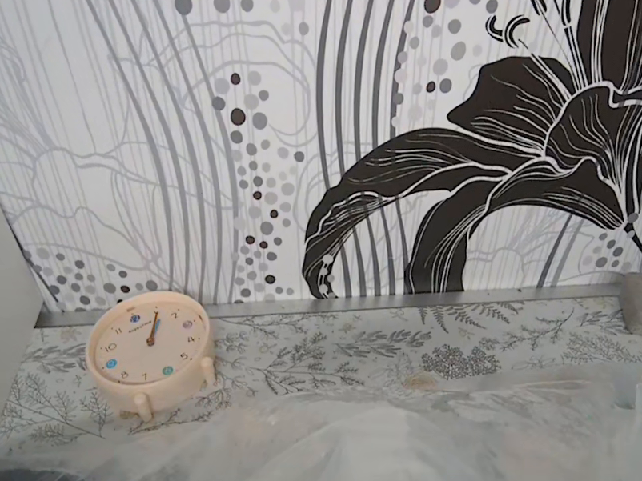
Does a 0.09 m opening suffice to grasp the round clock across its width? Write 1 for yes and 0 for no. 0
